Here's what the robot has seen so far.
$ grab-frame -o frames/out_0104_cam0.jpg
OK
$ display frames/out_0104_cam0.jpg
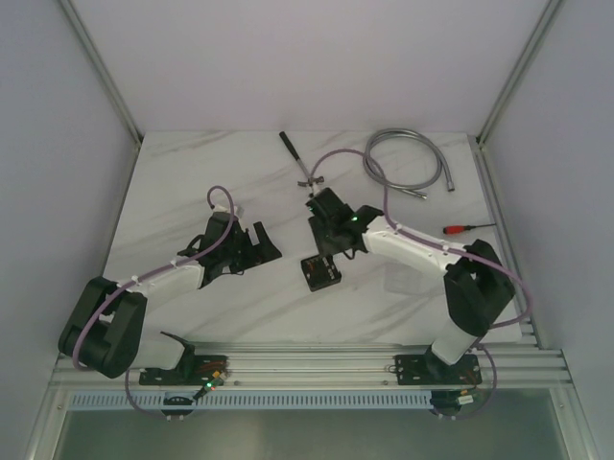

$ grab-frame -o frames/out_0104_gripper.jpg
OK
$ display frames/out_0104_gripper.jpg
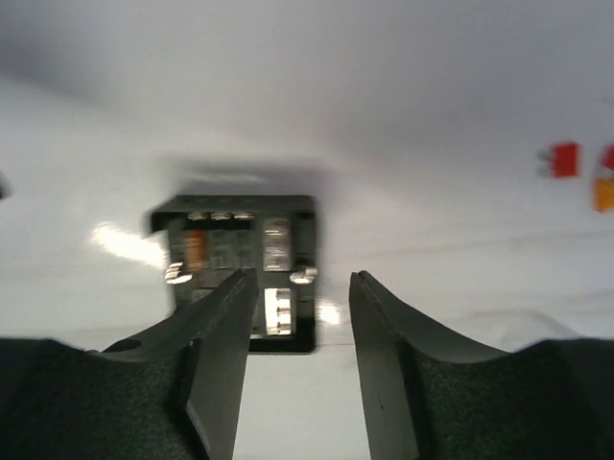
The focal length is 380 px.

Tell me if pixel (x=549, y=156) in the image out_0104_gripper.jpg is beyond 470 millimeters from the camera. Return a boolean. false
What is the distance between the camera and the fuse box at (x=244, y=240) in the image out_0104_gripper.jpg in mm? 199
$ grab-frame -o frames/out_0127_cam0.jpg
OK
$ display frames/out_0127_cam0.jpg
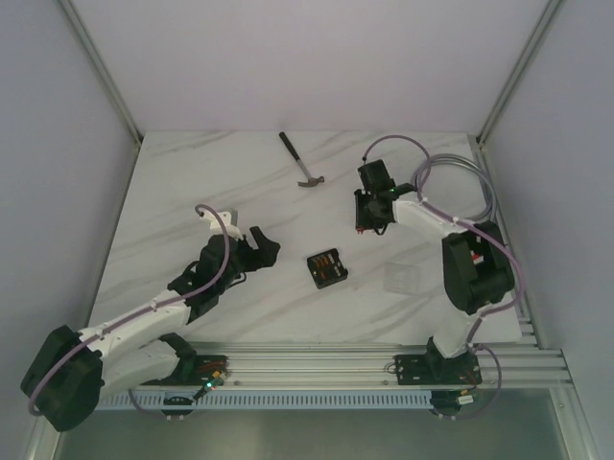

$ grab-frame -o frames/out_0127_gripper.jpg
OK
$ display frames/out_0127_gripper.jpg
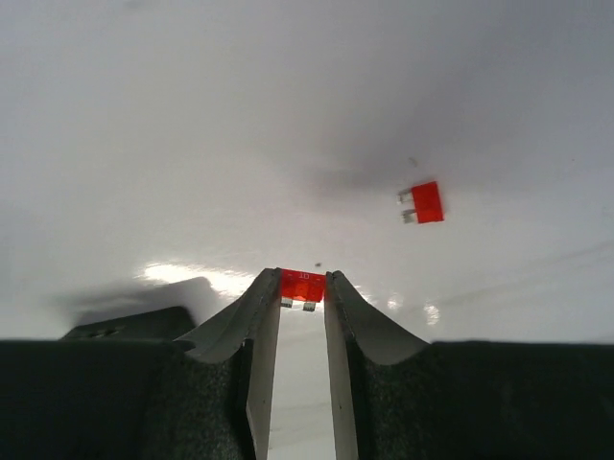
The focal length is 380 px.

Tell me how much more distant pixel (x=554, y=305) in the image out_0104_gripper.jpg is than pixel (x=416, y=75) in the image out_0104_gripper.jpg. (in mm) 44
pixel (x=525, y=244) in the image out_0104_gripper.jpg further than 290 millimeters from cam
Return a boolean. false
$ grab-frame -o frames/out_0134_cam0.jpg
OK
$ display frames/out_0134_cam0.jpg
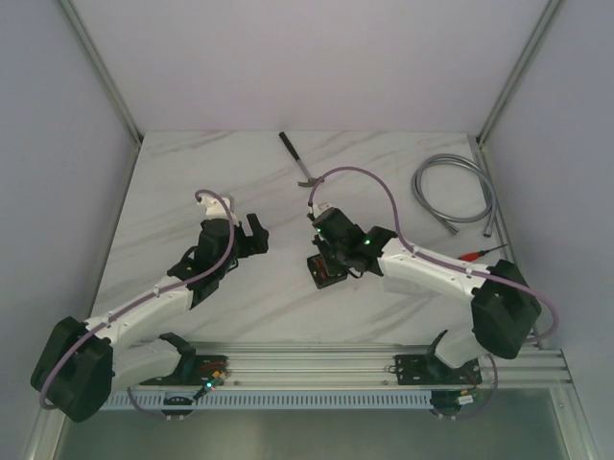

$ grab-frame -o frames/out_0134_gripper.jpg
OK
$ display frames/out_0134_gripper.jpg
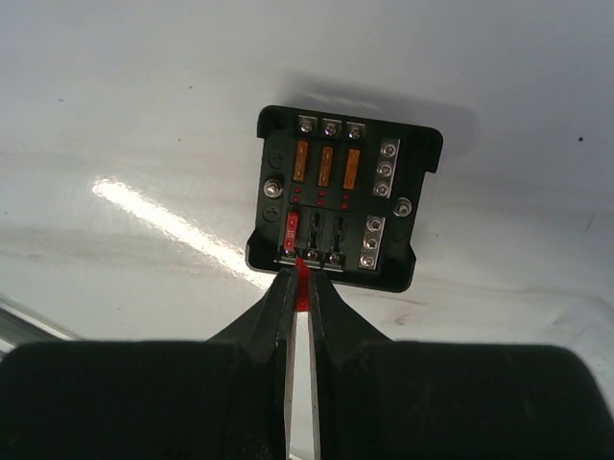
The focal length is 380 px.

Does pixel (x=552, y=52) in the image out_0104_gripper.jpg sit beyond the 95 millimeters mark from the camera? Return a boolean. true
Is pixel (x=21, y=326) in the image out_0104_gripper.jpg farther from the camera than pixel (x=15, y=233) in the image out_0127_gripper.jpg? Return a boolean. true
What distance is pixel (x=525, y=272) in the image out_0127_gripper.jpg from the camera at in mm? 184
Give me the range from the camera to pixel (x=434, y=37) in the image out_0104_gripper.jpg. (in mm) 190
